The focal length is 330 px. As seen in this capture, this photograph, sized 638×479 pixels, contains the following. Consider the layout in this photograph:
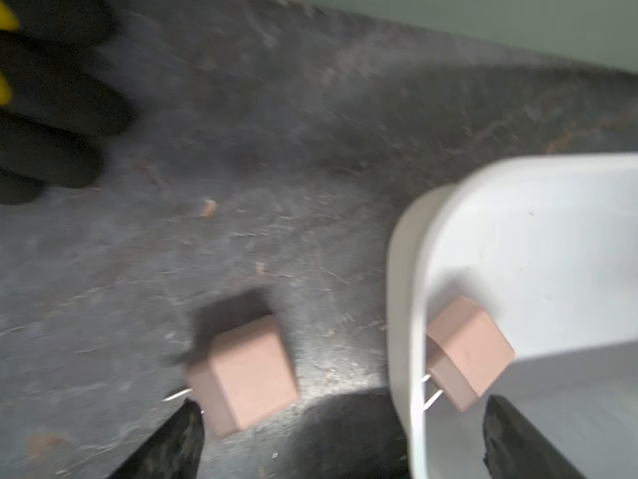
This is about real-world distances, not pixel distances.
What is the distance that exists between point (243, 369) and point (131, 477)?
0.290ft

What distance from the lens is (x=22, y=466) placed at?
175 mm

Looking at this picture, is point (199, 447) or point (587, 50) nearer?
point (199, 447)

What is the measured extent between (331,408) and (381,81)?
0.577 ft

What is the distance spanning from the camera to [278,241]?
0.586 ft

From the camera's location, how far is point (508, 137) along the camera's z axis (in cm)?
19.0

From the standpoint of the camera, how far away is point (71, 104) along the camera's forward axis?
14.0cm

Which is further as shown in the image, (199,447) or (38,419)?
(38,419)

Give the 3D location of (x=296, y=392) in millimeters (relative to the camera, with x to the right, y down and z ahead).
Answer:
(-10, 71, 165)

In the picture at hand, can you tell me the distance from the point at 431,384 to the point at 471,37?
0.623 ft

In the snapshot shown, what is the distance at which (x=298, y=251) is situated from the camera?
181mm

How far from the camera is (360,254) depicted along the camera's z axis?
18.5cm

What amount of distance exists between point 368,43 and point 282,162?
0.243 feet

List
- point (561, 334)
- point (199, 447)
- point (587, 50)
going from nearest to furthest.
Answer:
point (199, 447)
point (587, 50)
point (561, 334)

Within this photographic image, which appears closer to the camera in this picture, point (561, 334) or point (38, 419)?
point (38, 419)

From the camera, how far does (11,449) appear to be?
173mm

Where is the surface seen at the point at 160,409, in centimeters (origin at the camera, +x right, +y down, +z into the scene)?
(-8.4, 8.5, 18.1)

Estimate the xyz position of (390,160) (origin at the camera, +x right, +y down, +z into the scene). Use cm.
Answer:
(4.0, -4.1, 18.1)

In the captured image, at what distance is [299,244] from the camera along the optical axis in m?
0.18

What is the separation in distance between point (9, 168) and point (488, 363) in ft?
0.78

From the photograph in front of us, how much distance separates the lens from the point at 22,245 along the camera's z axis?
163 millimetres

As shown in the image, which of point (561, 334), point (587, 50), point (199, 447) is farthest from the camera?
point (561, 334)

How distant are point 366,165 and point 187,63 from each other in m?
0.10
